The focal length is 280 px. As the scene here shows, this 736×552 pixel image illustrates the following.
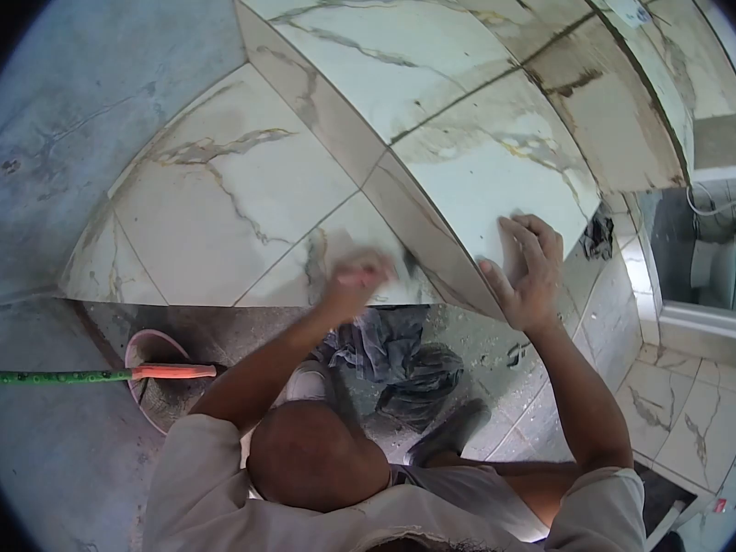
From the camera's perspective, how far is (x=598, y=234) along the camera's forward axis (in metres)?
0.69

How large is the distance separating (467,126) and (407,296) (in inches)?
11.76

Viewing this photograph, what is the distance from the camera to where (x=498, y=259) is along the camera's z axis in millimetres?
309

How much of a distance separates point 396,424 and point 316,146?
648 mm

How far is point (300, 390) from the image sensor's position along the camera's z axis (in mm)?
548

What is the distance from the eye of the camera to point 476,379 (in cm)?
66.9

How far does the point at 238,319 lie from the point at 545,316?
0.57 meters

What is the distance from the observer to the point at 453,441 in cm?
60.4

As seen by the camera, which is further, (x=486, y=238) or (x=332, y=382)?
(x=332, y=382)

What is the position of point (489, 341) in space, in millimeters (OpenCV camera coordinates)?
(311, 168, 667)

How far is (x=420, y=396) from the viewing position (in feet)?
1.98

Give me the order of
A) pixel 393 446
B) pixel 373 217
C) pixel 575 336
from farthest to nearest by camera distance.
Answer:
pixel 575 336 → pixel 393 446 → pixel 373 217

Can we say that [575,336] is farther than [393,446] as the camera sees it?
Yes

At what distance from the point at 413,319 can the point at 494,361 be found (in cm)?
27.9

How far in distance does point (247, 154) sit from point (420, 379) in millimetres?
563

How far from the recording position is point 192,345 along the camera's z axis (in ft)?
1.77

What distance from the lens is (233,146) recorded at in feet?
1.38

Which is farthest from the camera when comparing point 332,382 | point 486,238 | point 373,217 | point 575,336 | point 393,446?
point 575,336

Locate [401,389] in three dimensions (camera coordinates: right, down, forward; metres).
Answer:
(0.072, 0.249, 0.582)

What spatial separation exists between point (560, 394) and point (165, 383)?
77.3 centimetres

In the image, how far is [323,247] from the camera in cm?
46.2

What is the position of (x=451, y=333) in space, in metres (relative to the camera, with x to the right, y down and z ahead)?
(0.198, 0.137, 0.641)
